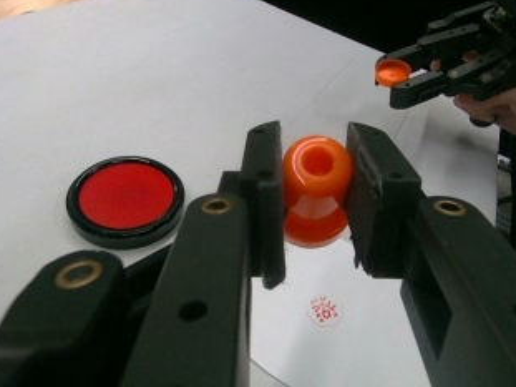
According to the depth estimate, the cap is 0.282 m from the camera.
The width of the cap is 0.027 m.
